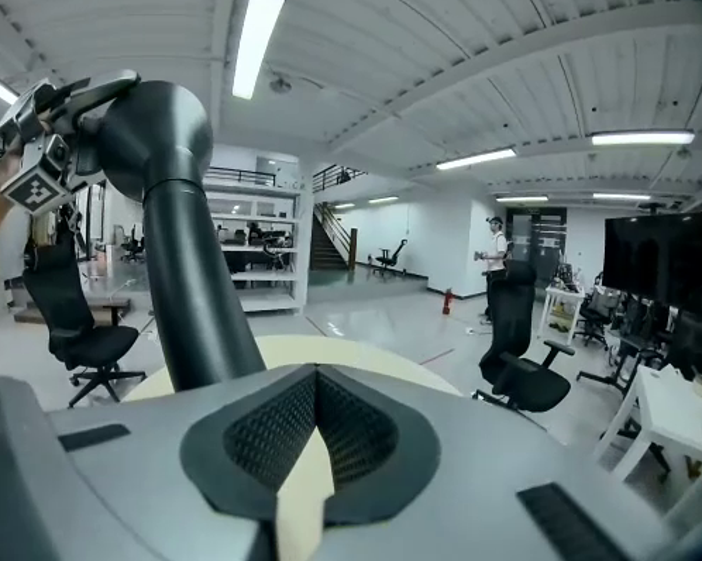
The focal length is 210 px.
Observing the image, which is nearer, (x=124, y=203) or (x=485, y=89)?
(x=485, y=89)

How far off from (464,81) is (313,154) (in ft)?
8.556

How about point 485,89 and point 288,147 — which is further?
point 288,147

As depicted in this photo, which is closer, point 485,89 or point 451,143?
point 485,89

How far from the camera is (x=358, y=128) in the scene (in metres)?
2.617

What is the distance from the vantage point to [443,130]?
2.599 metres

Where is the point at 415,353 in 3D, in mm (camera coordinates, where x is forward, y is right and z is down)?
(2497, 767, 861)

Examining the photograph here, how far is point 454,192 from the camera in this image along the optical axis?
4.623 m

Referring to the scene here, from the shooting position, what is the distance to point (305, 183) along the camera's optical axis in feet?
10.175

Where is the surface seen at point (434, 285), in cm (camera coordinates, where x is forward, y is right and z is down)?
(545.2, 216.4, 14.8)

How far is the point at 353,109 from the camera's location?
7.474 ft

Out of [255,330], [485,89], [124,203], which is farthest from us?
[124,203]

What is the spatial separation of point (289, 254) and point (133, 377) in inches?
111.01

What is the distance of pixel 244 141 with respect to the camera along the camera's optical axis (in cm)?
266.4

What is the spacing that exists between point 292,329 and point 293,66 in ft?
10.117

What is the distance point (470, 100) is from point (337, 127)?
186.9 centimetres

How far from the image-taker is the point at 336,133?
2.949 meters

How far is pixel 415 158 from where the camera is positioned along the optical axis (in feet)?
12.455

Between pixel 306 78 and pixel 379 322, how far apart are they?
3327mm

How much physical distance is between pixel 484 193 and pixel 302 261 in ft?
14.943

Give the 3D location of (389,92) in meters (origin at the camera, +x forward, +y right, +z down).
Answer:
(1.896, 0.513, -2.088)

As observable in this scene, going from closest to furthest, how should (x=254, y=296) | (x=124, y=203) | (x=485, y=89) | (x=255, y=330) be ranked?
1. (x=485, y=89)
2. (x=255, y=330)
3. (x=254, y=296)
4. (x=124, y=203)

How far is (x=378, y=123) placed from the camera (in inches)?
91.37
